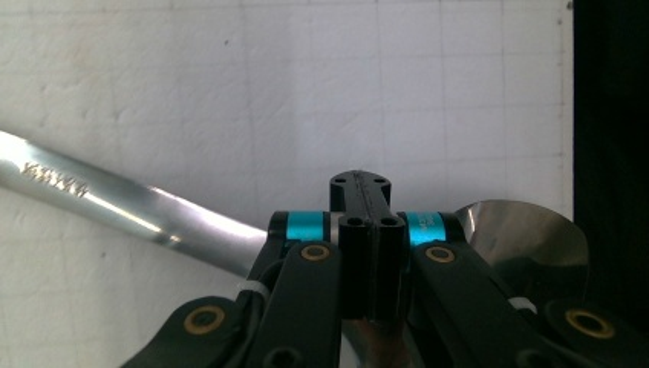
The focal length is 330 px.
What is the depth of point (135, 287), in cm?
12.3
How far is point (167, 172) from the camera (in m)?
0.120
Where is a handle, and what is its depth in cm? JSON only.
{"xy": [140, 209], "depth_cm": 11.4}
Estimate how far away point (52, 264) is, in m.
0.120
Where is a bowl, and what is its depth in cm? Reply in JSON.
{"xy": [527, 247], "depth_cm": 11.1}
